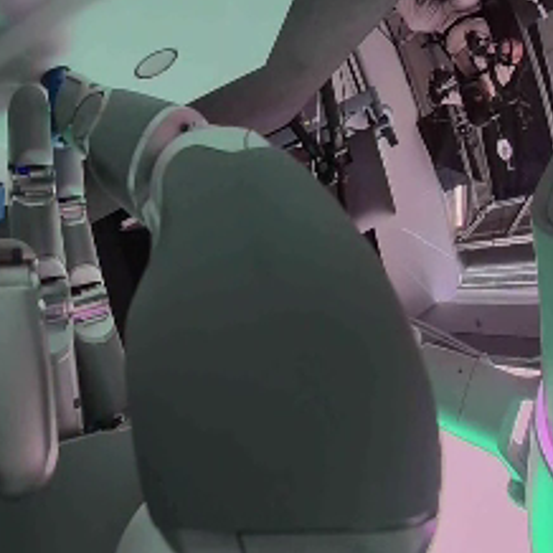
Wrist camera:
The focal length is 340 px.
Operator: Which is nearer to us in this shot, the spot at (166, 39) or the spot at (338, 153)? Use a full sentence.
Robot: Between the spot at (338, 153) and the spot at (166, 39), the nearer to the camera turns out to be the spot at (166, 39).
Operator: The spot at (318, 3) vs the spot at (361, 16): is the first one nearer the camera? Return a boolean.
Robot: true
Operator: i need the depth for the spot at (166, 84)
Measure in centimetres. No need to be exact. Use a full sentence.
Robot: The estimated depth of the spot at (166, 84) from the camera is 17 centimetres.
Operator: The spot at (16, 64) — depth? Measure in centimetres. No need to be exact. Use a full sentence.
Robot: Along the camera's viewing axis, the spot at (16, 64) is 8 centimetres out.
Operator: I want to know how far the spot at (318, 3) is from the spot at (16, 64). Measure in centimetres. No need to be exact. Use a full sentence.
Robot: The distance separating the spot at (318, 3) and the spot at (16, 64) is roughly 19 centimetres.
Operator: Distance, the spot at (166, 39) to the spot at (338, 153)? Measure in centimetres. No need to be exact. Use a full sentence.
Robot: distance from the spot at (166, 39) to the spot at (338, 153) is roughly 76 centimetres
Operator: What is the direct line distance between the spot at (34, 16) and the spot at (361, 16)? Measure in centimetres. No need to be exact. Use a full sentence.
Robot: The spot at (361, 16) lies at a distance from the spot at (34, 16) of about 28 centimetres.
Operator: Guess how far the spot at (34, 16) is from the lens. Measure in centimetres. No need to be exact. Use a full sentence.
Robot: The distance between the lens and the spot at (34, 16) is 7 centimetres.
